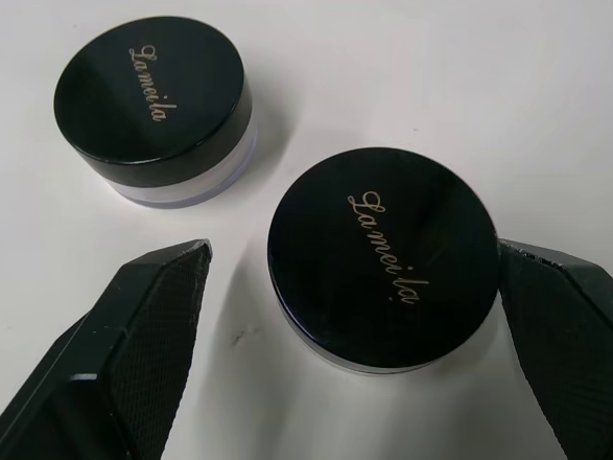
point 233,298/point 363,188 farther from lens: point 233,298
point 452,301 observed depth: 84 mm
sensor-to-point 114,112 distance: 105 mm
